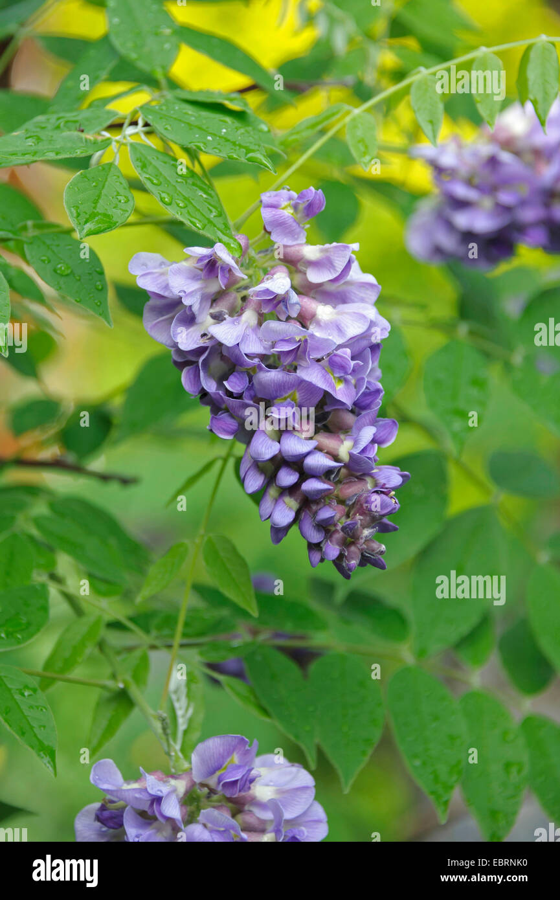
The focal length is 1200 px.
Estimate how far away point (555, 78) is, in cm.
33.0
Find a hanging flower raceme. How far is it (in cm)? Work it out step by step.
Location: (286, 373)
Edge pixels: (237, 236), (364, 562)
Size in the image = √((364 − 237)² + (562 − 236)²) = 350 px
Actual size ≈ 8.5 cm
Depth = focal length × actual size / size in the image = 1200 × 8.5 / 350 = 29.1 cm
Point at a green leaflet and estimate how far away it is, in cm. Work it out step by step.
Location: (493, 765)
Edge pixels: (481, 691), (500, 839)
Size in the image = √((500 − 481)² + (839 − 691)²) = 149 px
Actual size ≈ 4.6 cm
Depth = focal length × actual size / size in the image = 1200 × 4.6 / 149 = 37.0 cm
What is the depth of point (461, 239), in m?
0.463
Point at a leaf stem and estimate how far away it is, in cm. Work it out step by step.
Location: (191, 578)
Edge pixels: (159, 708), (232, 441)
Size in the image = √((232 − 159)² + (708 − 441)²) = 277 px
Actual size ≈ 7.8 cm
Depth = focal length × actual size / size in the image = 1200 × 7.8 / 277 = 33.8 cm
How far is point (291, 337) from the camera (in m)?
0.285
